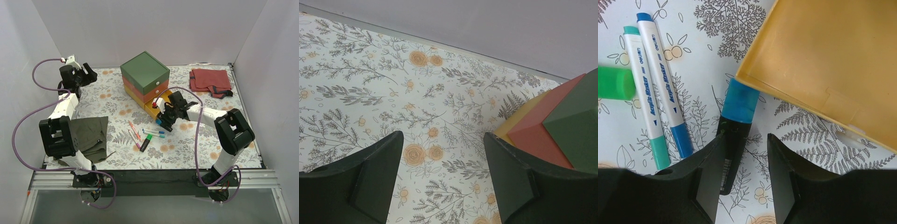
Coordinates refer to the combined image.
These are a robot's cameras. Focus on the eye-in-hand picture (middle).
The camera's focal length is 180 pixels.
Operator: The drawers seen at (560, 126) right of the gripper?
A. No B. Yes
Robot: B.
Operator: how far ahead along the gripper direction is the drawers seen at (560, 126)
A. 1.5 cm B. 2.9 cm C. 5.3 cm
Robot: C.
